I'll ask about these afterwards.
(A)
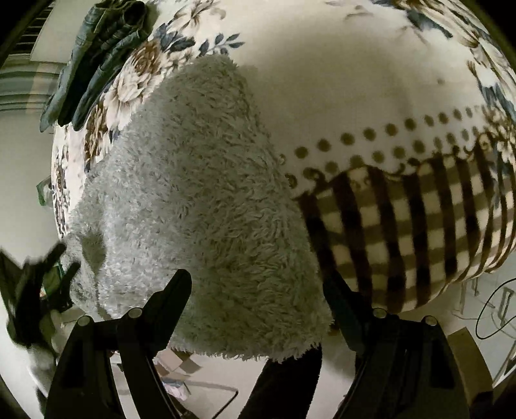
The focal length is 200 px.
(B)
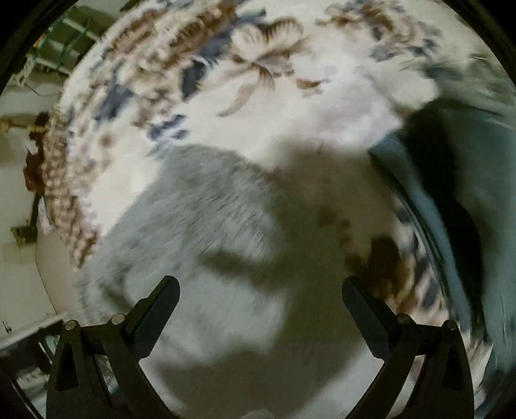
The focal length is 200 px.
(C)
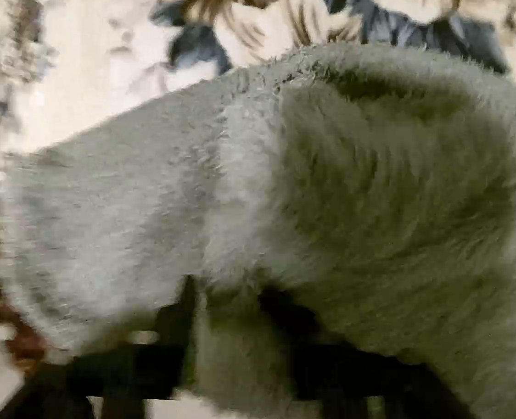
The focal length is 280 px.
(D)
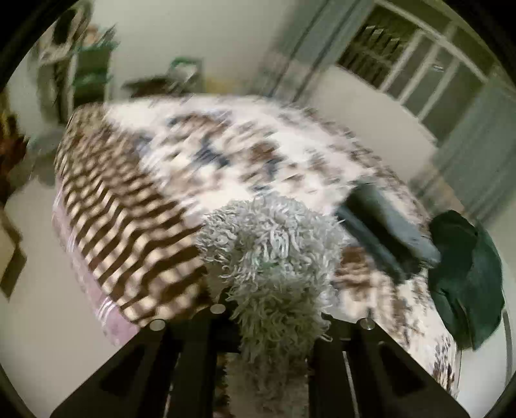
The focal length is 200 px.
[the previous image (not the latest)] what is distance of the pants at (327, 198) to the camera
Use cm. Approx. 9.3 cm.
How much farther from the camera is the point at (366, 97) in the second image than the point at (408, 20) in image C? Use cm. 5.7 cm.
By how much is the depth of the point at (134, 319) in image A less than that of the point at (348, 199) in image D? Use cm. 42.1 cm.
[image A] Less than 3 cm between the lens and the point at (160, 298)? No.
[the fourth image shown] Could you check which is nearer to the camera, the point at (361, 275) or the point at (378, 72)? The point at (361, 275).
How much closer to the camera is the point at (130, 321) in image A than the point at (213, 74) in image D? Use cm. 142.7 cm.
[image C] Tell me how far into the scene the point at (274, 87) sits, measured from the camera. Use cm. Approx. 9.2 cm.
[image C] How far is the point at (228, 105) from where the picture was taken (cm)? Approx. 9.8 cm.
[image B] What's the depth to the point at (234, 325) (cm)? Approx. 16.3 cm.
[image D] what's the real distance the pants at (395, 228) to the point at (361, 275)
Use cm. Approx. 14.8 cm.
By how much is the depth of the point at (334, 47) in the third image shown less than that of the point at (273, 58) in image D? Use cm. 150.4 cm.
